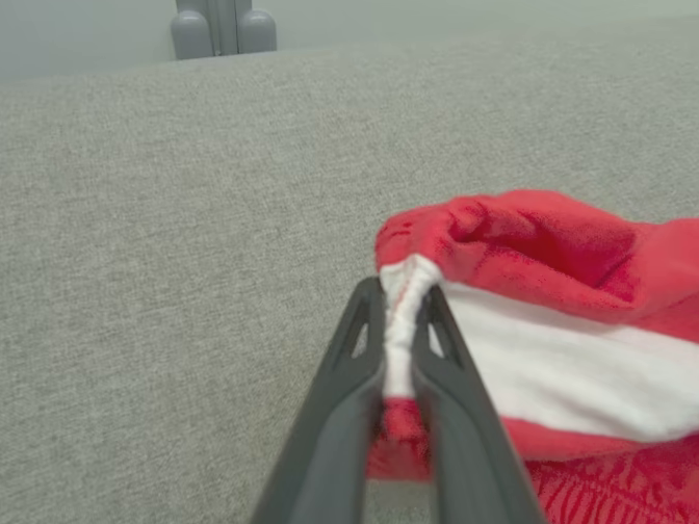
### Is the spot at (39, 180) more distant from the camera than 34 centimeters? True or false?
false

